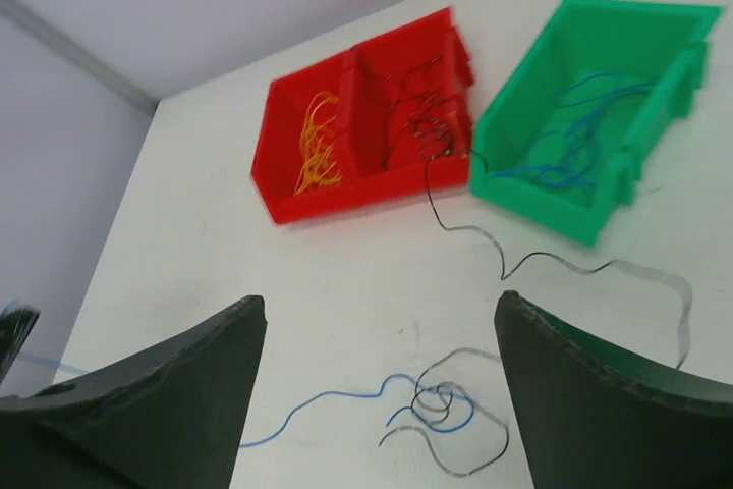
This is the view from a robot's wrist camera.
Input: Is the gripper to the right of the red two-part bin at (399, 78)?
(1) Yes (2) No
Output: 2
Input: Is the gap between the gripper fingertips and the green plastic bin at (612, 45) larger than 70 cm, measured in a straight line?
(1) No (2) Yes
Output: 1
